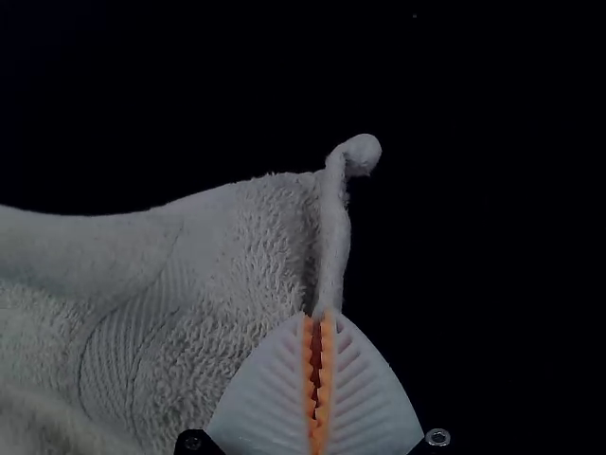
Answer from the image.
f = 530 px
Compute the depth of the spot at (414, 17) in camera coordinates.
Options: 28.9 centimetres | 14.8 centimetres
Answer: 28.9 centimetres
